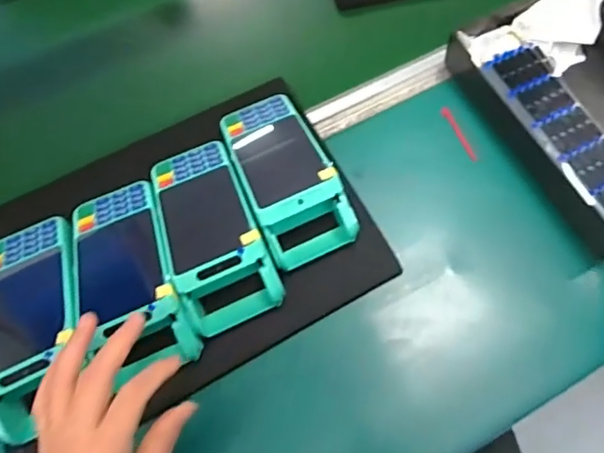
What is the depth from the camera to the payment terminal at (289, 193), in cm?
48.5
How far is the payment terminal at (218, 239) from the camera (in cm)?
46.1
